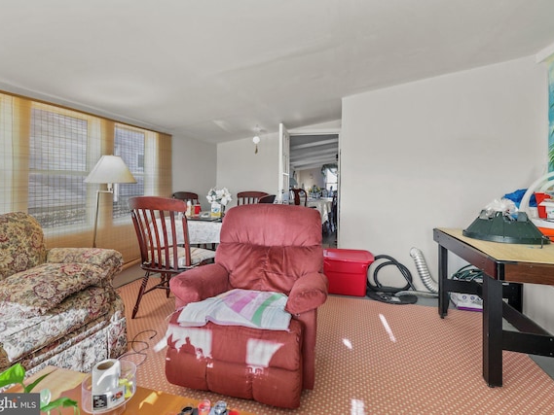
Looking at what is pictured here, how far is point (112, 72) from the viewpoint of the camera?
8.03 ft

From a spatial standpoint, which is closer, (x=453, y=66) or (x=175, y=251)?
(x=175, y=251)

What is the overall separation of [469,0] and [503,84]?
148 centimetres

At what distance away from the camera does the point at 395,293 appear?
324 centimetres

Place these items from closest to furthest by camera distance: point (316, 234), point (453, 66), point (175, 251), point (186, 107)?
point (316, 234) → point (175, 251) → point (453, 66) → point (186, 107)

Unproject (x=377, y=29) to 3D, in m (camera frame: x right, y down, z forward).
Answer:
(0.75, -1.33, 2.18)

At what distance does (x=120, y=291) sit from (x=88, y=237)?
0.79m

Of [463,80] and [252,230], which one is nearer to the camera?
[252,230]

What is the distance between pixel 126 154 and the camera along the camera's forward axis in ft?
13.0

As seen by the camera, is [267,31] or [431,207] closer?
[267,31]

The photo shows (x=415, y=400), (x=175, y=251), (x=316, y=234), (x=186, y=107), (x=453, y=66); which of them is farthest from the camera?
(x=186, y=107)

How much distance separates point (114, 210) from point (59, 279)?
241cm

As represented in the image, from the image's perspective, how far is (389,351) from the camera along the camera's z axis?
203 cm

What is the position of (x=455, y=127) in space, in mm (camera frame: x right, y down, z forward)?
(1923, -859, 3137)

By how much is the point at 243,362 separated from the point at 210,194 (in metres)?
2.39

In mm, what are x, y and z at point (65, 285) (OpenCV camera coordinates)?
(-1132, 419, 1617)

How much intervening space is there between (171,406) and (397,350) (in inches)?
64.1

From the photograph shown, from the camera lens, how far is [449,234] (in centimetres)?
228

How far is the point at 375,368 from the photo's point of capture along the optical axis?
183 cm

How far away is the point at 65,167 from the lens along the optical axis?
10.4 feet

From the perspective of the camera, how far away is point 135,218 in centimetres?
257

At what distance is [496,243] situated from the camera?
1902mm

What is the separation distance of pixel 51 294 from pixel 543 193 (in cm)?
332
